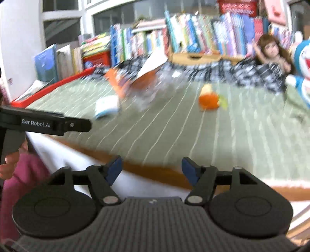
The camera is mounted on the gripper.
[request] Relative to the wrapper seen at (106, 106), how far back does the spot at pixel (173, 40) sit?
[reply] About 13.0 inches
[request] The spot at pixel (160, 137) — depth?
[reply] About 8.8 inches
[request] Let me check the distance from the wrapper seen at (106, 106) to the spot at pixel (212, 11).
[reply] About 36.0 inches
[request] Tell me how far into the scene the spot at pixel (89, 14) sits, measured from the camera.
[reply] About 34.1 inches
